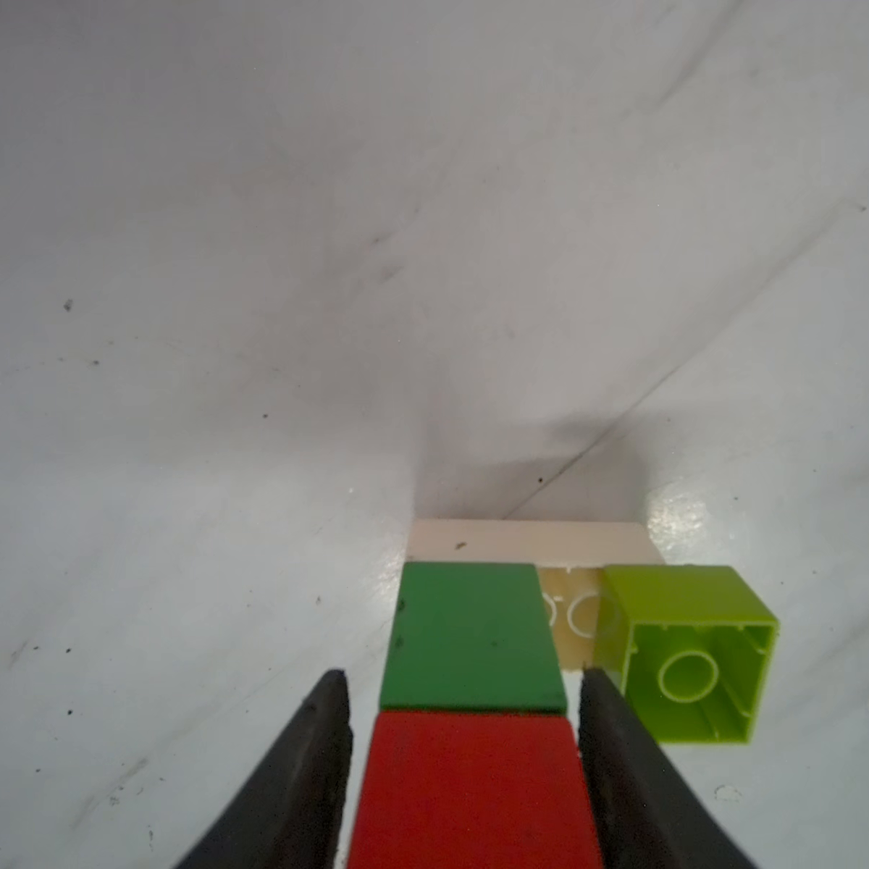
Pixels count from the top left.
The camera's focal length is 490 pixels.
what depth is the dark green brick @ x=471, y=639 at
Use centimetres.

The distance from the camera to the dark green brick @ x=471, y=639 is 9.0 cm.

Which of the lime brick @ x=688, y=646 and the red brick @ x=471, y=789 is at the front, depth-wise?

For the lime brick @ x=688, y=646 versus the red brick @ x=471, y=789, closer to the camera is the red brick.

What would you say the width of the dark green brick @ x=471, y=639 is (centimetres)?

The width across the dark green brick @ x=471, y=639 works out to 3.0 cm.

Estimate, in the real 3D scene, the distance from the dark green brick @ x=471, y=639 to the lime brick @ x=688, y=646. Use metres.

The Euclidean distance from the dark green brick @ x=471, y=639 to the lime brick @ x=688, y=646 measures 0.045 m.

